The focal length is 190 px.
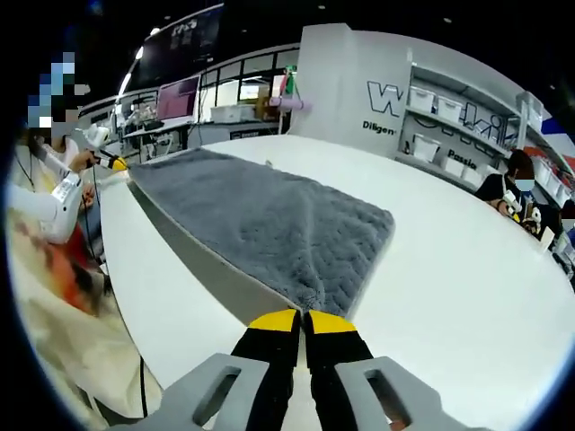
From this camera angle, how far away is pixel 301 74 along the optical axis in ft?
7.440

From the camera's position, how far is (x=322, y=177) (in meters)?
0.479

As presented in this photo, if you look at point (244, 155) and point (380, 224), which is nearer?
point (380, 224)

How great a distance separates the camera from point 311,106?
2.482 metres

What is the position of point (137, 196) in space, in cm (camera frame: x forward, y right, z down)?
(31.5, -37.0, -6.4)

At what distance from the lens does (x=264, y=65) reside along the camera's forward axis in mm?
3029

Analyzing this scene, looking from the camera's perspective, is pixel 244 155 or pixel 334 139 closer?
pixel 244 155

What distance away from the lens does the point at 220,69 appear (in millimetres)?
3564

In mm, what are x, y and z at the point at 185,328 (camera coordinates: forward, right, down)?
(126, -99, 91)

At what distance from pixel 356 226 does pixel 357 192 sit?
6.56 inches

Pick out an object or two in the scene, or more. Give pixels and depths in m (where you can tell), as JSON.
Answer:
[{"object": "seated person", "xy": [512, 184]}, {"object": "towel", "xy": [260, 219], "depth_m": 0.271}]

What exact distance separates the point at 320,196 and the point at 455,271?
0.275 m

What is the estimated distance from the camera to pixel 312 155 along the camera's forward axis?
0.691 metres

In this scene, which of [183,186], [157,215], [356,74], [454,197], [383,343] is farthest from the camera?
[356,74]

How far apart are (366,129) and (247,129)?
5.480 ft

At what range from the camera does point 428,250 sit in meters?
0.254

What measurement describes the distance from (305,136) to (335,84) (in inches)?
37.84

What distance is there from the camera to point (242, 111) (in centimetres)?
228.0
